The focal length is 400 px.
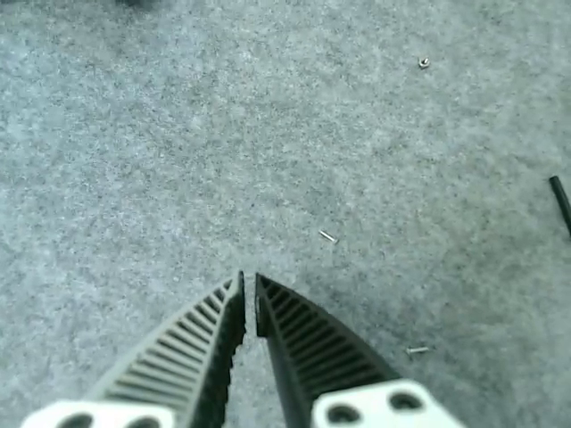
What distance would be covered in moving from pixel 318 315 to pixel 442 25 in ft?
0.624

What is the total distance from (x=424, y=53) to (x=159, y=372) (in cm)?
20.2

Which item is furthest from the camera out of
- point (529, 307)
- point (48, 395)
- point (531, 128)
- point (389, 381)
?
point (531, 128)

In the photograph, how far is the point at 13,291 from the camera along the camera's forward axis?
0.551 ft

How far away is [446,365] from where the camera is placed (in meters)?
0.168

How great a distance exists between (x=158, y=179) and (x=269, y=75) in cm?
7.7

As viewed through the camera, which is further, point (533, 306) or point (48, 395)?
point (533, 306)

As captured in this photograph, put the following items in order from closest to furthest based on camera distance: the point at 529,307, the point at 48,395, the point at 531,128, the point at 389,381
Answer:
1. the point at 389,381
2. the point at 48,395
3. the point at 529,307
4. the point at 531,128

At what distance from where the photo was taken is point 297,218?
0.184 meters

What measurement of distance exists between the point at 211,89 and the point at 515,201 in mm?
157

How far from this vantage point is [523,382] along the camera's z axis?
168 mm

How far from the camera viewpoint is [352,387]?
3.19 inches

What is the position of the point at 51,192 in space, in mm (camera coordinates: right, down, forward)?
(-104, -10, 181)

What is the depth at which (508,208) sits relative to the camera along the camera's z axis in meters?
0.191

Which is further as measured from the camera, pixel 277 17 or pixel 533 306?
pixel 277 17

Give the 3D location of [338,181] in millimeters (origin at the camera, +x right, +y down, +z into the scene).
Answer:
(26, -16, 190)

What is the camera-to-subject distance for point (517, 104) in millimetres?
208

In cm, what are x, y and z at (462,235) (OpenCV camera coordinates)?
(8.2, 1.0, 18.5)

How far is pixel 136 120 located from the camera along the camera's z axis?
19.4 centimetres

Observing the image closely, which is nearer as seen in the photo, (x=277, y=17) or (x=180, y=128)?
(x=180, y=128)

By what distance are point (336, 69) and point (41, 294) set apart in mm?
172

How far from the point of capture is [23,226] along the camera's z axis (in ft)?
0.577

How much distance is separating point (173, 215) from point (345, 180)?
81 mm
